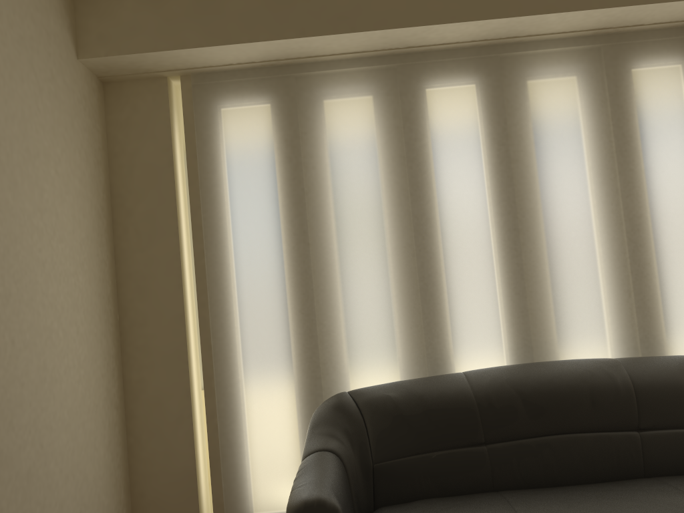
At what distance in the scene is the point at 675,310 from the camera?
306cm

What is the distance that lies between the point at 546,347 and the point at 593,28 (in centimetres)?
168

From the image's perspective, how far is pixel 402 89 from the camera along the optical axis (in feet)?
10.4

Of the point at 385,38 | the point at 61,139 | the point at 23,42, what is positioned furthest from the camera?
the point at 385,38

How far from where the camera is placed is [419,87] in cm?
315

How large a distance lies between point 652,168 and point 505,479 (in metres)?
1.78

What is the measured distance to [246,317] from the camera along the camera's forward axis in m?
3.09

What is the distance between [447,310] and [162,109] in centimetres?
186

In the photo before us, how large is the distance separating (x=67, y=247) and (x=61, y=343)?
0.43 m

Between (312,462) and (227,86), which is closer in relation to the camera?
(312,462)

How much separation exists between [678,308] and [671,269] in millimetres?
202

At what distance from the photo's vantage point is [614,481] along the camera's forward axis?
2.49 m

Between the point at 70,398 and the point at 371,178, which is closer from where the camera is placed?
the point at 70,398

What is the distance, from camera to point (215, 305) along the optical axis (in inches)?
122

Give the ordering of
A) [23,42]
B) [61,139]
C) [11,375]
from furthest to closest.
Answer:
1. [61,139]
2. [23,42]
3. [11,375]

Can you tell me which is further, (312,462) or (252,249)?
(252,249)

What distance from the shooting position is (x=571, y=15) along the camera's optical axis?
2.92 meters

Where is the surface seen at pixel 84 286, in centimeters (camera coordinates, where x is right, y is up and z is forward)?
(-119, -14, 275)

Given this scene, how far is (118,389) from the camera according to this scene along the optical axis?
303 cm

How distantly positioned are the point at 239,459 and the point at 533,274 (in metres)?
1.79

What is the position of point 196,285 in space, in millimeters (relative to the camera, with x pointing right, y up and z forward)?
(-765, -153, 3119)

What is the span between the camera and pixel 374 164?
3.13 meters

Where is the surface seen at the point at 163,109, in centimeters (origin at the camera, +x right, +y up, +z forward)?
(-96, 79, 319)
